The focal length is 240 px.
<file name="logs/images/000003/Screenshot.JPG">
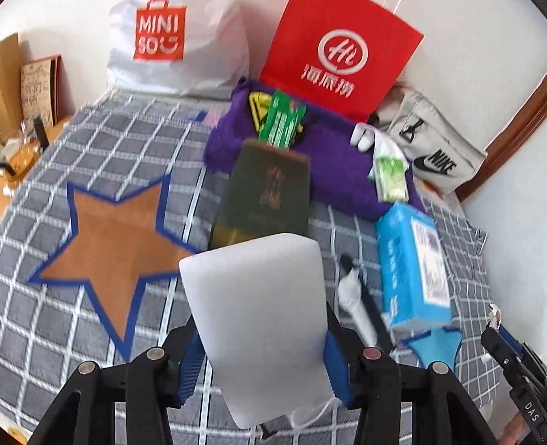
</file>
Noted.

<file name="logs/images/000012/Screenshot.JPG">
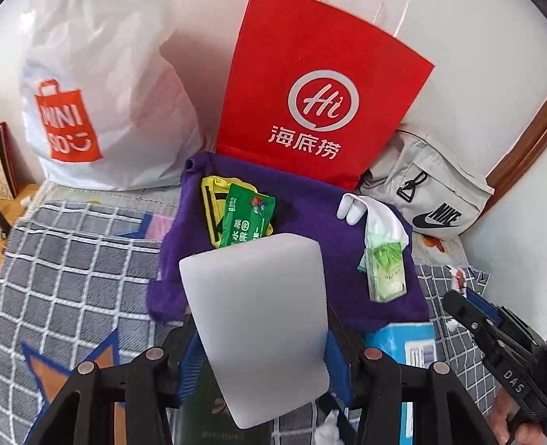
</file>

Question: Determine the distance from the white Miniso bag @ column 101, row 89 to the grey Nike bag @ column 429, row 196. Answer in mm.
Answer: 478 millimeters.

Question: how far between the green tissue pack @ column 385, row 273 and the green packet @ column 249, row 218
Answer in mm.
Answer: 192 millimeters.

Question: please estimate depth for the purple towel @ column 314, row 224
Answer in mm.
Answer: 348 millimeters.

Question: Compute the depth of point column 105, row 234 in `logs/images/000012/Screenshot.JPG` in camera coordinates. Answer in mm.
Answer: 240 millimeters.

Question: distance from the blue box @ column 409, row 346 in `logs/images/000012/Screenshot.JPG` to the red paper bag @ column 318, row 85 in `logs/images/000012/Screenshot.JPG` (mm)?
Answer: 312 millimeters.

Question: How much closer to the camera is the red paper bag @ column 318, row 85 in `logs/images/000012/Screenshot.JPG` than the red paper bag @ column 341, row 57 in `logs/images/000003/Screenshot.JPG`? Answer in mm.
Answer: 91 millimeters.

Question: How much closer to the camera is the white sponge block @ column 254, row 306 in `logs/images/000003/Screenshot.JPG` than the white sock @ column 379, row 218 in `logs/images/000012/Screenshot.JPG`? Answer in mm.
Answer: 248 millimeters.

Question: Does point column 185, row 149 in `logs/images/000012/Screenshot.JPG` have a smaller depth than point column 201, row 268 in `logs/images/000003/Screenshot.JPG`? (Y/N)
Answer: N.

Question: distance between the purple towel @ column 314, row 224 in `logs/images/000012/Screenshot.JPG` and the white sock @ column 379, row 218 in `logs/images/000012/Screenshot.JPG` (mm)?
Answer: 96 millimeters.

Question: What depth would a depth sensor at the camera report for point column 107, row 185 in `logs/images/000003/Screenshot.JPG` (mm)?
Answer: 225 millimeters.

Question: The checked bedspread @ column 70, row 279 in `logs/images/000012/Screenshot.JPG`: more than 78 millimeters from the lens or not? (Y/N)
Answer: Y.

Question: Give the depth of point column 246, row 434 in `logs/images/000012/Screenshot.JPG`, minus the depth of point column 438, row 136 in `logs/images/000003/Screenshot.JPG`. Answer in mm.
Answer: -290 millimeters.

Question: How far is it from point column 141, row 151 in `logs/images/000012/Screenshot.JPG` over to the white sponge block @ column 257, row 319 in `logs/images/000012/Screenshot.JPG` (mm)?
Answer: 231 millimeters.

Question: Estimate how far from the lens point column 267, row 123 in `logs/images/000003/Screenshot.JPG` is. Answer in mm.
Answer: 319 millimeters.

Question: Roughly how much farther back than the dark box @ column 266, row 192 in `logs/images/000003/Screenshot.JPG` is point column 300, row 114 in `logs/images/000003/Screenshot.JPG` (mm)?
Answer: 125 millimeters.

